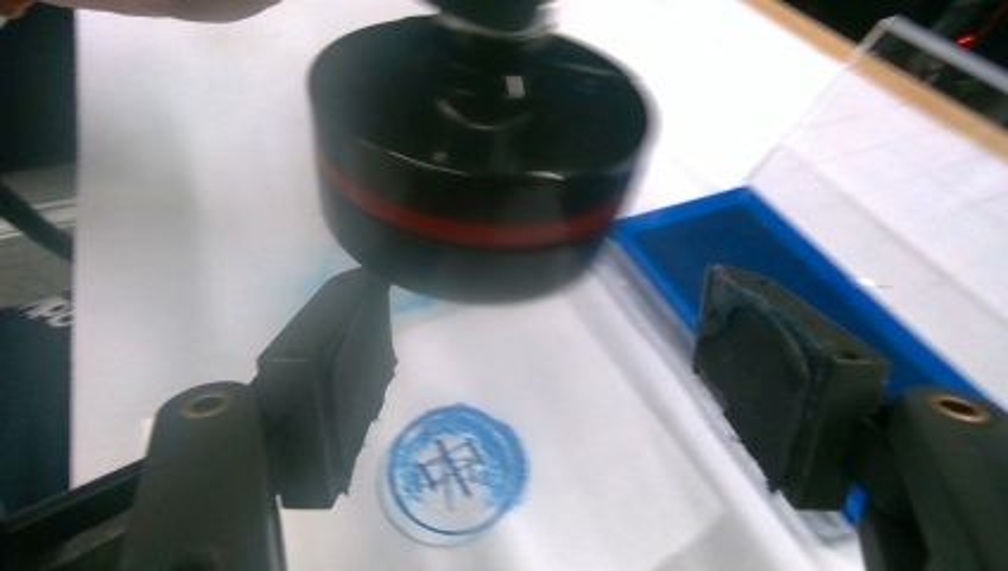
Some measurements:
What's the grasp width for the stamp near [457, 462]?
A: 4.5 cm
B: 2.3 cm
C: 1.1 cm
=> A
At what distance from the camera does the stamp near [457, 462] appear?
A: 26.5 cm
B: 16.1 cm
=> B
